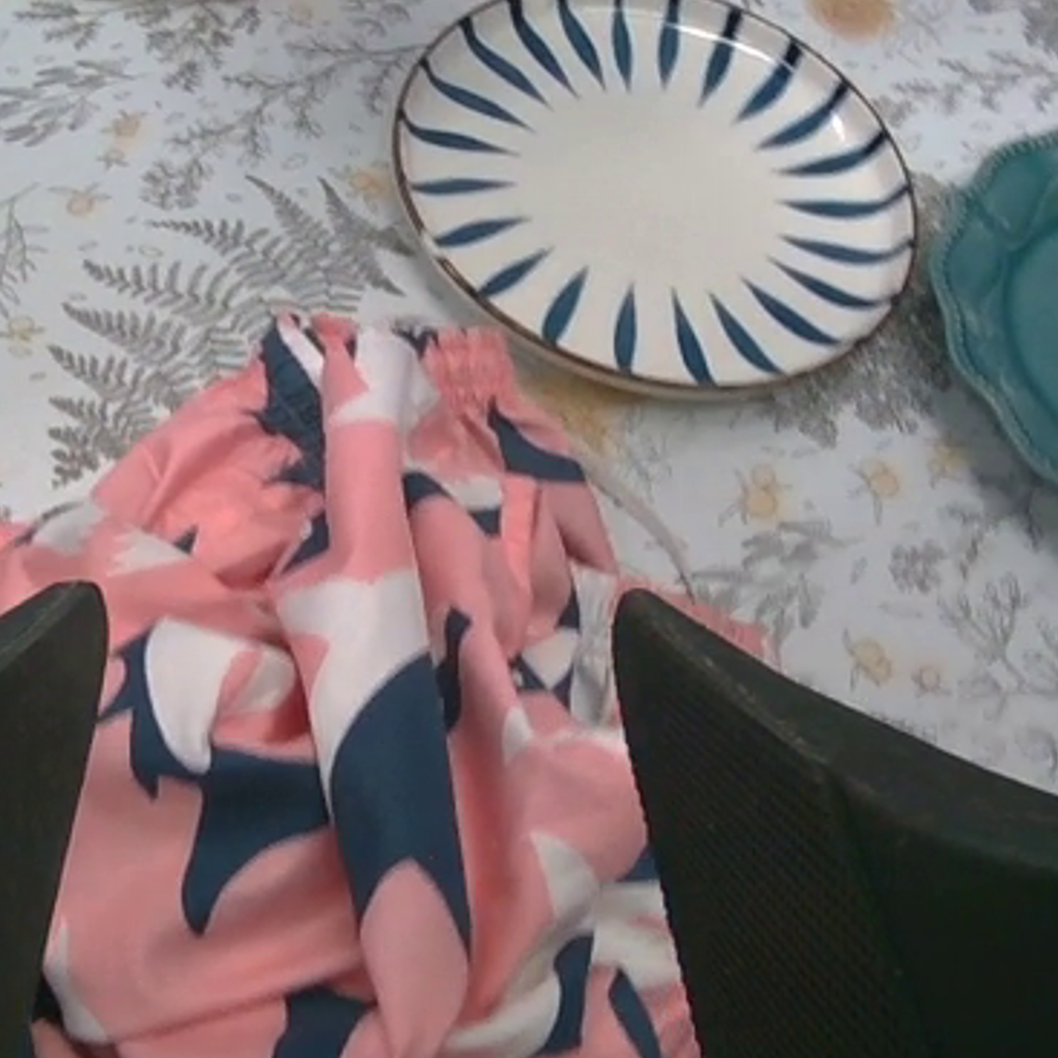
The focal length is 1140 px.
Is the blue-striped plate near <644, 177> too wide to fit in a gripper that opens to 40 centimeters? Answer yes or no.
No.
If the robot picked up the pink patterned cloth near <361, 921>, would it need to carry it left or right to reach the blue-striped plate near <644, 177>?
Right.
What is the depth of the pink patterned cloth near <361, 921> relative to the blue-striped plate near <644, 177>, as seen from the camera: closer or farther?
Closer.
